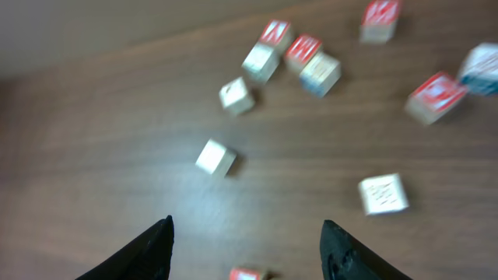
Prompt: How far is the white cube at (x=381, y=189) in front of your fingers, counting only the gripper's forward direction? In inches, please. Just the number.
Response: 4.5

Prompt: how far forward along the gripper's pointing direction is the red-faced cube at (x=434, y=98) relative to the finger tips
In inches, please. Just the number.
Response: 6.0

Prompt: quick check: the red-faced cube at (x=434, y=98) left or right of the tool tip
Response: right

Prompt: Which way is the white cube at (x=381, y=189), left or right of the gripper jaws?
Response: right

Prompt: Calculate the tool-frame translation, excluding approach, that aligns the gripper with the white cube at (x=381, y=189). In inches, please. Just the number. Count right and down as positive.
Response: [4.7, 2.4]

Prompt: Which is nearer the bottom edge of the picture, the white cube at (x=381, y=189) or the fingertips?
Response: the fingertips

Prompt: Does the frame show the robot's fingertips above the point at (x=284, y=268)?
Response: yes

